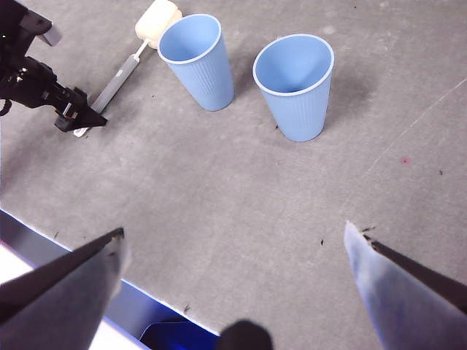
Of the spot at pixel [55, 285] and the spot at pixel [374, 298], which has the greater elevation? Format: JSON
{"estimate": "spot at pixel [55, 285]"}
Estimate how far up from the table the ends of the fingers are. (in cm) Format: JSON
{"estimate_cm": 23.2}
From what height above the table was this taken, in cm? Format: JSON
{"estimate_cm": 35.8}
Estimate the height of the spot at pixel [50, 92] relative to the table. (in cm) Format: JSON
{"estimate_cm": 9.6}
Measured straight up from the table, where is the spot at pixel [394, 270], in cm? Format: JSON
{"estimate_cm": 26.3}
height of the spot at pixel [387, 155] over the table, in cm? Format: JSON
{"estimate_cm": 0.0}
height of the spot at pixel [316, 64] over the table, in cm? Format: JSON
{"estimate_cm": 7.9}
